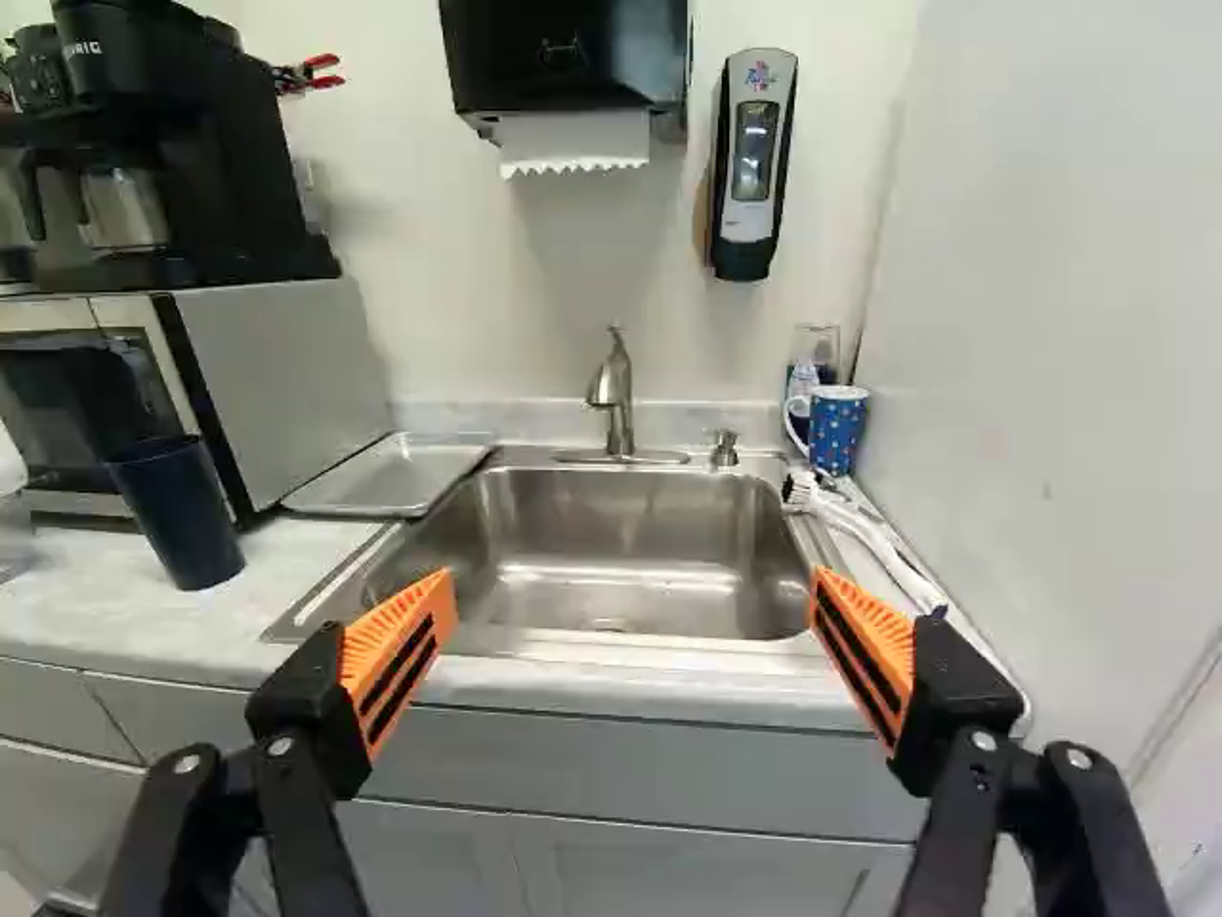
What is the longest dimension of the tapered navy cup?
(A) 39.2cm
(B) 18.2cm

B

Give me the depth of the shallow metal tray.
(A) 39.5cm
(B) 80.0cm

B

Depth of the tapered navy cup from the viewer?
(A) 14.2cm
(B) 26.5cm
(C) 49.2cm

C

